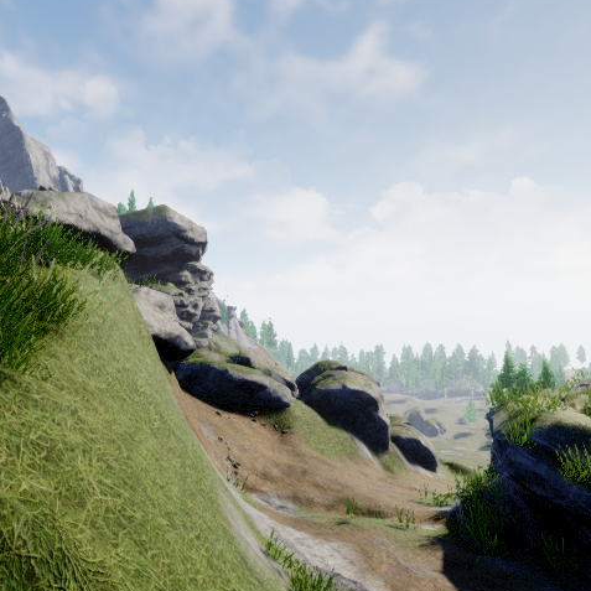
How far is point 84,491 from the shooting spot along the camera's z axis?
9.96 ft

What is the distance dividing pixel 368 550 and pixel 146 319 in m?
8.96

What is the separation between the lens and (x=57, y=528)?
101 inches

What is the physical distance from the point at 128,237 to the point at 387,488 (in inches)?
2131

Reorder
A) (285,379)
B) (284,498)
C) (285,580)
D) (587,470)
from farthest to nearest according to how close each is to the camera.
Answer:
(285,379), (284,498), (587,470), (285,580)

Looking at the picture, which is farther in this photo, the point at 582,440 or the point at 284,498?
the point at 284,498

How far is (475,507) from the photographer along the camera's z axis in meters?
10.8

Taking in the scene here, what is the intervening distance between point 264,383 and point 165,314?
1001 cm

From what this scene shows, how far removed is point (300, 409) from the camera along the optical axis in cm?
2289

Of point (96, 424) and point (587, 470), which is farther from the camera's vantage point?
point (587, 470)

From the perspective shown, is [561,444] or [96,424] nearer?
[96,424]

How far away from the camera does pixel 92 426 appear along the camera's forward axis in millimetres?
3770

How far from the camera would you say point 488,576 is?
8097 mm

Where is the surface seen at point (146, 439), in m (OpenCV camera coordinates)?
(-1.93, 1.88, 4.83)

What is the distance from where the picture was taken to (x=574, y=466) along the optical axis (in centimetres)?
836

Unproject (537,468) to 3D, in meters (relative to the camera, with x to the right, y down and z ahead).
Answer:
(4.98, 3.69, 8.59)

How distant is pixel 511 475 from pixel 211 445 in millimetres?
9674

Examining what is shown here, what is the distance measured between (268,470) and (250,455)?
108 cm

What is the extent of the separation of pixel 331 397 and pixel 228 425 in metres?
8.20

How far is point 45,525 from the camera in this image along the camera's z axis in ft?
8.25

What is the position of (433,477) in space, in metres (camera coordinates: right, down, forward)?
(9.13, 12.47, 27.02)

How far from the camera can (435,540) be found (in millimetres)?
9770

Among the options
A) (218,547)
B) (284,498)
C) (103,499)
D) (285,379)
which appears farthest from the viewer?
(285,379)
